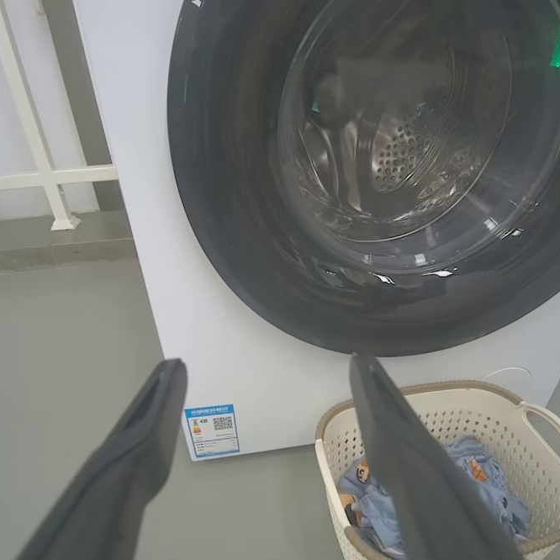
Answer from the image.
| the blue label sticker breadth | 2.5 in |
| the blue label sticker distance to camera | 22.3 in |
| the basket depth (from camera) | 22.9 in |
